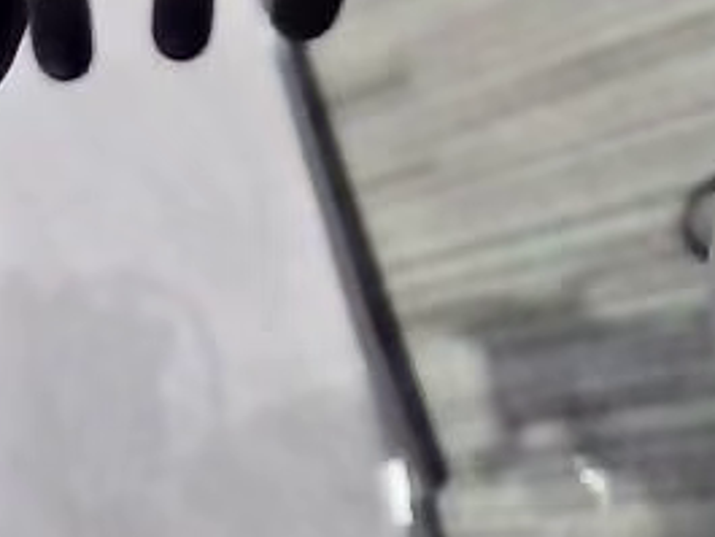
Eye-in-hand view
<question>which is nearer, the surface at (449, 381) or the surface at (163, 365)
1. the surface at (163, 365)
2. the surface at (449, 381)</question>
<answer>1.</answer>
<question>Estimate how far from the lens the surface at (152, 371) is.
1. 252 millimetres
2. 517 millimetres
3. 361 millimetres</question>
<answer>3.</answer>
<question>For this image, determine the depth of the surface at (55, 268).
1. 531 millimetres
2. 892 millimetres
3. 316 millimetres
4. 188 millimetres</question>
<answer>3.</answer>
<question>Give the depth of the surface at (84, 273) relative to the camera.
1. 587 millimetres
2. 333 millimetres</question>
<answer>2.</answer>
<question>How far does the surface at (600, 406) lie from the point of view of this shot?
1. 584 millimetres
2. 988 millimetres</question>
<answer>1.</answer>
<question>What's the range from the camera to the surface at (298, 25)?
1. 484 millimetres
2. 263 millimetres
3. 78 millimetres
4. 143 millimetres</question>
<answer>4.</answer>
